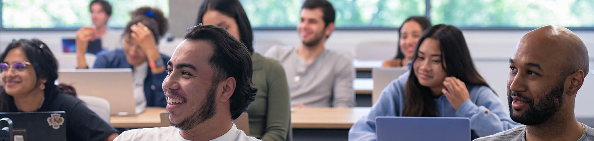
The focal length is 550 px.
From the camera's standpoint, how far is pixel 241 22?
226 centimetres

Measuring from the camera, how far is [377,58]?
17.7 ft

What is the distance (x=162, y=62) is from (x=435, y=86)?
1.69 m

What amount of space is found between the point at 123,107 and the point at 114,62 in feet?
2.31

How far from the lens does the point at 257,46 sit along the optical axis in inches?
231

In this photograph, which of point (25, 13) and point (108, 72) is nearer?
point (108, 72)

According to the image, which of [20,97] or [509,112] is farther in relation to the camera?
[20,97]

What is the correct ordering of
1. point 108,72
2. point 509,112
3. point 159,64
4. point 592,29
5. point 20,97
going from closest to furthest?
1. point 509,112
2. point 20,97
3. point 108,72
4. point 159,64
5. point 592,29

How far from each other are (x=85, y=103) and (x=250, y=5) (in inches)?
177

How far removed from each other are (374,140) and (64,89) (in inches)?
50.0

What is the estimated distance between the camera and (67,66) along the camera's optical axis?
4.36m

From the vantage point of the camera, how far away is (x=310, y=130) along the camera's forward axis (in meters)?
2.86

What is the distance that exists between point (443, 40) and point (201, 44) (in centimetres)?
118

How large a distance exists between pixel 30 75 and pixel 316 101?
186cm

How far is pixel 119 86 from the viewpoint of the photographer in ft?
9.08

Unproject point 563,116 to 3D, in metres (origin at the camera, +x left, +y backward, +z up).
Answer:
(-0.66, -1.38, -0.12)

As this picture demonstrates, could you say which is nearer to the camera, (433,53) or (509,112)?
(509,112)

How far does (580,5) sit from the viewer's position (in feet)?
20.8

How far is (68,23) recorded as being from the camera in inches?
275

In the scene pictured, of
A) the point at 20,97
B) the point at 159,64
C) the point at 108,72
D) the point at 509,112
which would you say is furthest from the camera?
the point at 159,64

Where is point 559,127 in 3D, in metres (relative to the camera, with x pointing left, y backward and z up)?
(-0.66, -1.38, -0.14)

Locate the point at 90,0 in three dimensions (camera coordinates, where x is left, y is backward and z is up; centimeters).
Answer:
(259, -691, 88)

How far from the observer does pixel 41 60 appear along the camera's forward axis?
2158 millimetres
